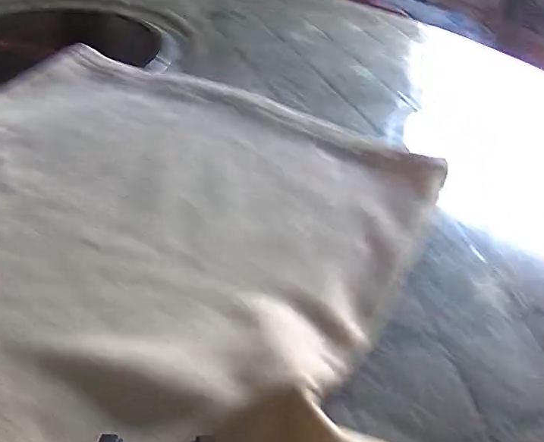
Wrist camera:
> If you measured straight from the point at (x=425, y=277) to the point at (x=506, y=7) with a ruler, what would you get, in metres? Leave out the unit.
1.681
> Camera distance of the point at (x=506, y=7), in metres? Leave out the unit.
1.613
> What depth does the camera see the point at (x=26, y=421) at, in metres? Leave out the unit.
0.171
